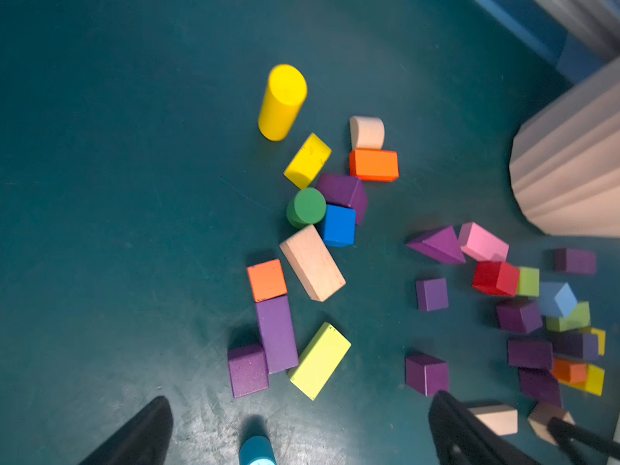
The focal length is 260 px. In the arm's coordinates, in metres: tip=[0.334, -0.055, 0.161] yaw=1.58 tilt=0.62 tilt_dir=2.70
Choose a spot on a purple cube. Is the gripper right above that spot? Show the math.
Purple cube: pixel (247, 370)
Going straight down, the gripper lands at: (249, 326)
Offset right in the image ≈ -0.004 m
Offset up in the image ≈ -0.027 m
Image right, in the arm's axes = (cos(yaw), sin(yaw)) = (cos(1.58), sin(1.58)) = (-0.009, 1.000)
Image up, in the arm's axes = (-sin(yaw), cos(yaw)) = (-1.000, -0.009)
Move = offset right × image right + offset up × image up = -0.004 × (-0.009, 1.000) + (-0.027) × (-1.000, -0.009) = (0.027, -0.004) m
Goal = tip + move = (0.334, -0.055) + (0.027, -0.004) = (0.361, -0.059) m
Length of the move = √(0.027² + (-0.004)²) = 0.027 m
Lined up (within 0.02 m)? 0.027 ≥ 0.02, so no
